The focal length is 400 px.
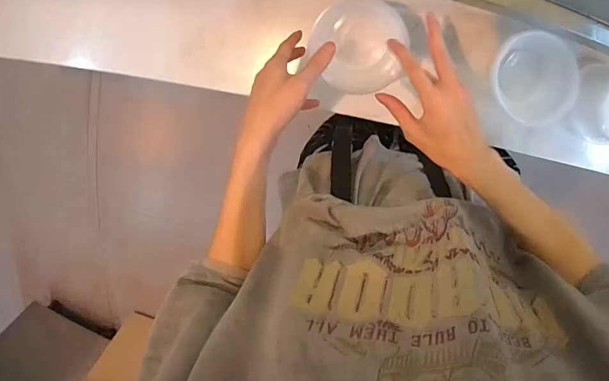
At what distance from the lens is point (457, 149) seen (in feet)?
1.28

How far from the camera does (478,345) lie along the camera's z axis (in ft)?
0.78

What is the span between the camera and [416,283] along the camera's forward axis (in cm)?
33.0

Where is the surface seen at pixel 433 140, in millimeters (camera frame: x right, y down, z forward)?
(135, -52, 399)

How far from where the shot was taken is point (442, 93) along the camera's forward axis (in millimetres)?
380

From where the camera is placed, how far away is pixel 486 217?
42.8 cm

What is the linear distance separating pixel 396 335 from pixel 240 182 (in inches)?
8.40

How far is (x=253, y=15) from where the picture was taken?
54.9 centimetres

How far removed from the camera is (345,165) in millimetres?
472

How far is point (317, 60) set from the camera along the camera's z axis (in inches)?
16.00

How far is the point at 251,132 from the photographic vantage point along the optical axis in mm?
400

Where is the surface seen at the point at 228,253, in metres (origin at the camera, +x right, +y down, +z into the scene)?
(-0.080, 0.065, 0.405)

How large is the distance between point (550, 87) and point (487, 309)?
40.8 centimetres

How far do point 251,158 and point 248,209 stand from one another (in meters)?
0.05

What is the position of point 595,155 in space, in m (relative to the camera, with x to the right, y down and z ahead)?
(0.507, -0.056, 0.559)
